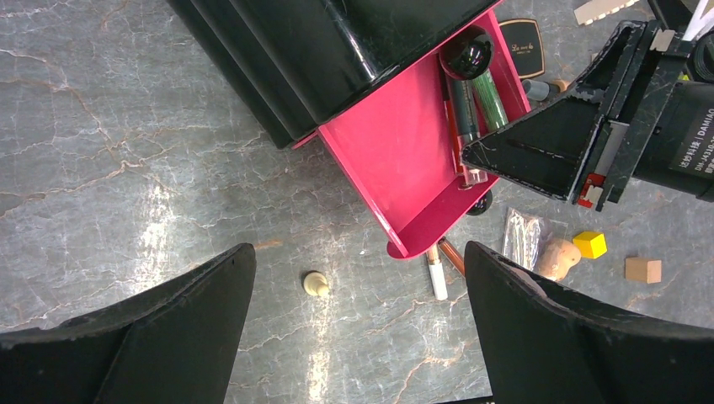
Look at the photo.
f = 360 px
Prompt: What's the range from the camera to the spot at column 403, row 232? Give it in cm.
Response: about 29.4 cm

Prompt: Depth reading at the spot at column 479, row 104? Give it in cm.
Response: about 31.6 cm

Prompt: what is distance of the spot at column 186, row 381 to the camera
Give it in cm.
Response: about 9.0 cm

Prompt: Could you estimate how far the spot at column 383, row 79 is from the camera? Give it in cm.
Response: about 15.9 cm

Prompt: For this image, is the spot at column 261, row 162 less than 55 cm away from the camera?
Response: yes

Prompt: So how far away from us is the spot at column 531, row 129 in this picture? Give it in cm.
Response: about 23.0 cm

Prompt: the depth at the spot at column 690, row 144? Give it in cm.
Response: about 17.9 cm

